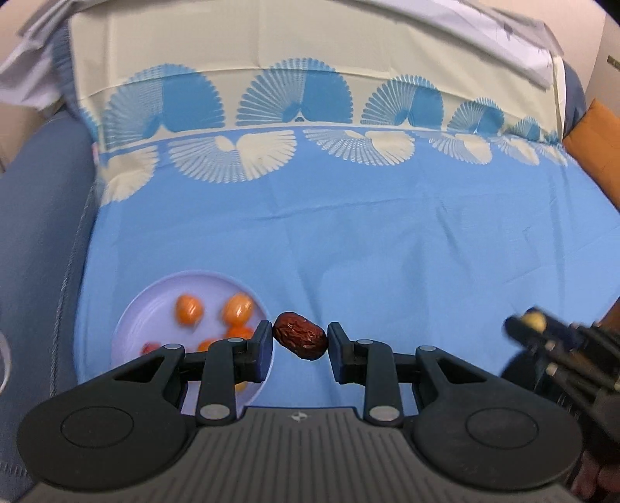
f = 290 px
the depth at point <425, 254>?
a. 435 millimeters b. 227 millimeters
a. 435 millimeters
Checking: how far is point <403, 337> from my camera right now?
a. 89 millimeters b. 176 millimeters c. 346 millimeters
c. 346 millimeters
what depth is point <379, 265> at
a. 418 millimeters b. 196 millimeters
a. 418 millimeters
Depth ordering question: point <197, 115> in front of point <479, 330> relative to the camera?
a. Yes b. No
b. No
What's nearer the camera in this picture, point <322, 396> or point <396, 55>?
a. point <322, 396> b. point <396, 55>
a. point <322, 396>
